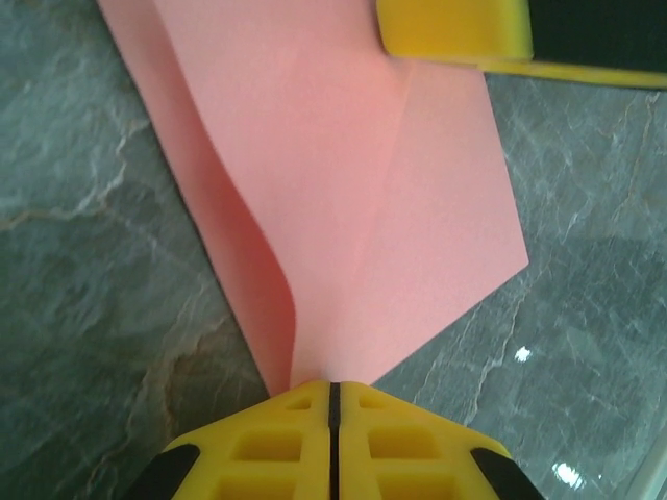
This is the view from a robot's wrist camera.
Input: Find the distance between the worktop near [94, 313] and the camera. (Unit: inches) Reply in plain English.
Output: Roughly 2.8 inches from the viewpoint.
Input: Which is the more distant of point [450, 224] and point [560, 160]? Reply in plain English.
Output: point [560, 160]
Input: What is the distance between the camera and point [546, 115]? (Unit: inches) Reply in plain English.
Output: Close to 5.4 inches.
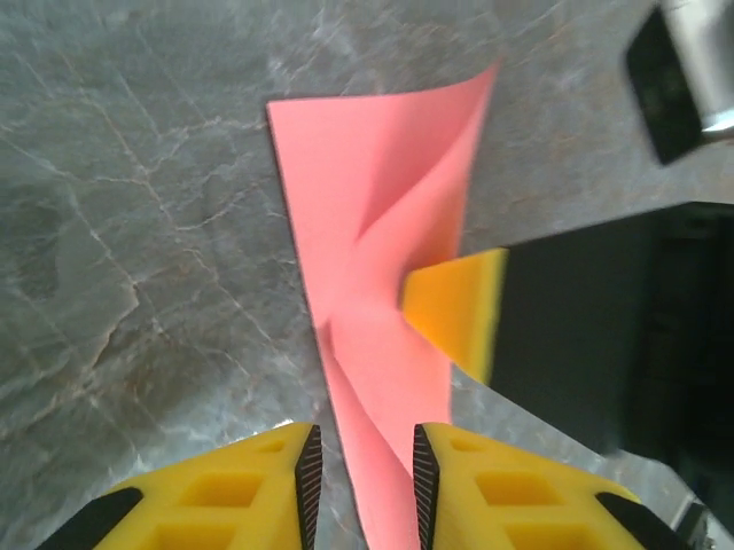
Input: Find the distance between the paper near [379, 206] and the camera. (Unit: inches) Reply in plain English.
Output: Roughly 5.4 inches from the viewpoint.
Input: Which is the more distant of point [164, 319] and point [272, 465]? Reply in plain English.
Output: point [164, 319]
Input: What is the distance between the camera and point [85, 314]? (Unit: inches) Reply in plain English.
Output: Close to 3.5 inches.
